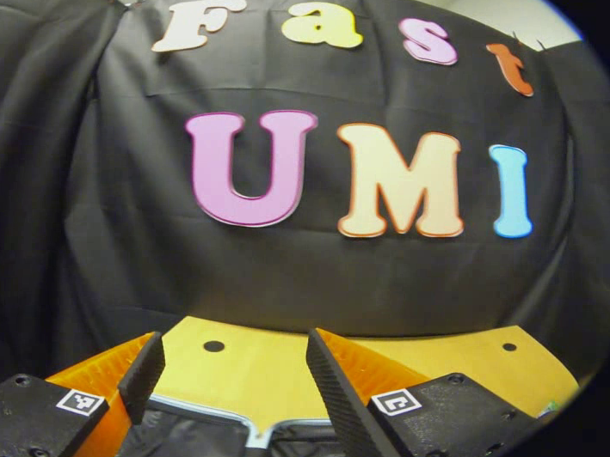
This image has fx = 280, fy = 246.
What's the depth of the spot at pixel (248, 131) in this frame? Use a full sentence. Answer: The spot at pixel (248, 131) has a depth from the camera of 0.606 meters.
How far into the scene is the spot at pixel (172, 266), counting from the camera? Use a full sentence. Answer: The camera depth at the spot at pixel (172, 266) is 0.665 meters.
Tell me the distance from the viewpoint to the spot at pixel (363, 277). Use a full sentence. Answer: Judging by eye, the spot at pixel (363, 277) is 0.649 meters from the camera.
